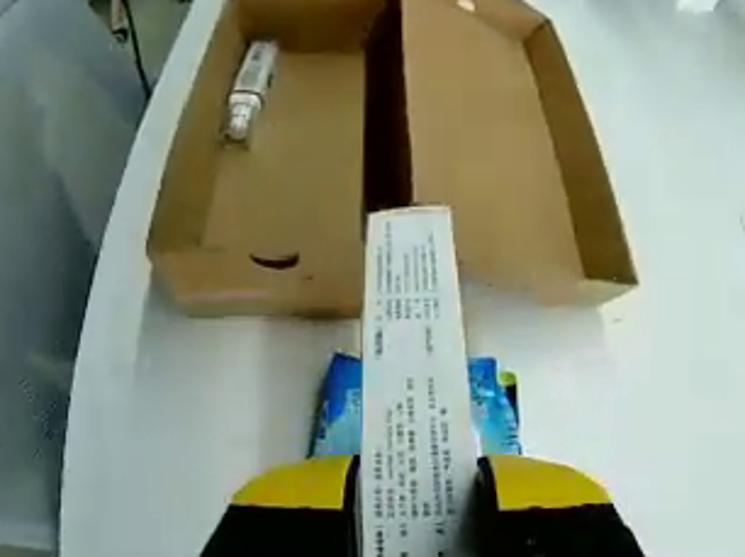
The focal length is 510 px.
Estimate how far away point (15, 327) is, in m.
0.290
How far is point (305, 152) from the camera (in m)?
0.420
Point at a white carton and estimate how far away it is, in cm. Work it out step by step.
Pixel: (415, 441)
Edges: (363, 401), (468, 401)
Span in the image = 468 − 363 = 105 px
Real span ≈ 2.6 cm
Distance from the camera = focal length × real span / span in the image = 510 × 2.6 / 105 = 12.6 cm
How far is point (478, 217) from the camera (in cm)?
32.2
